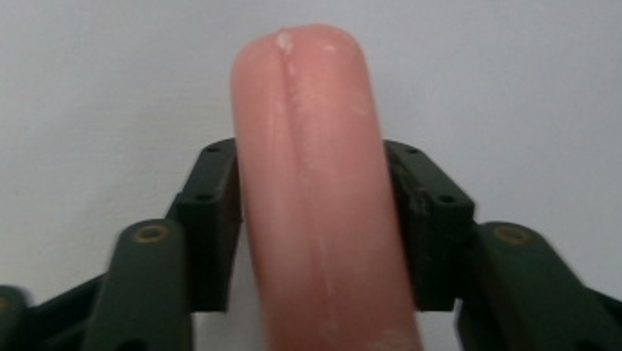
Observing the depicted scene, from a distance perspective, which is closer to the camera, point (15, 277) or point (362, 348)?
point (362, 348)

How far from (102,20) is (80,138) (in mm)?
43

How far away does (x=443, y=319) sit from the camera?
12.5 cm

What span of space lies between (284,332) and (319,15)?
4.31 inches

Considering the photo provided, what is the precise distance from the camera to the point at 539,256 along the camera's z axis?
0.070m

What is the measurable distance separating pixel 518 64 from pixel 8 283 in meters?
0.184

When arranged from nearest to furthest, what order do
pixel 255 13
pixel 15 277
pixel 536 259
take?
pixel 536 259, pixel 15 277, pixel 255 13

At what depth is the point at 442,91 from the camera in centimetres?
14.0

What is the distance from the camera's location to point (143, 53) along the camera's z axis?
0.132m

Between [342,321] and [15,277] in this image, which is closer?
[342,321]

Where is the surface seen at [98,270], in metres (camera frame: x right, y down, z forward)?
(-0.066, 0.029, 0.117)

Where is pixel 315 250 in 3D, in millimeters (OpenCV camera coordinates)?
(1, 14, 73)

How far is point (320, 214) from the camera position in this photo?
74 millimetres

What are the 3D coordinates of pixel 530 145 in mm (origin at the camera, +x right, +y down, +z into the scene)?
(75, -10, 140)

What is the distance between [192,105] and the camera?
0.426 feet

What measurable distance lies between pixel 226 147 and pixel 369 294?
0.169 ft

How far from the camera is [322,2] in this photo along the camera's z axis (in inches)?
5.56

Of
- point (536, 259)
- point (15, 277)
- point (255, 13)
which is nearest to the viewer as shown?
point (536, 259)

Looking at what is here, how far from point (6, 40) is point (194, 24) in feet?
0.212

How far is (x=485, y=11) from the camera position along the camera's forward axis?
14.7cm

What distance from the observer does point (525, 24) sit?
14.8 centimetres

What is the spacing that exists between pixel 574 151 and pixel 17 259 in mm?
186
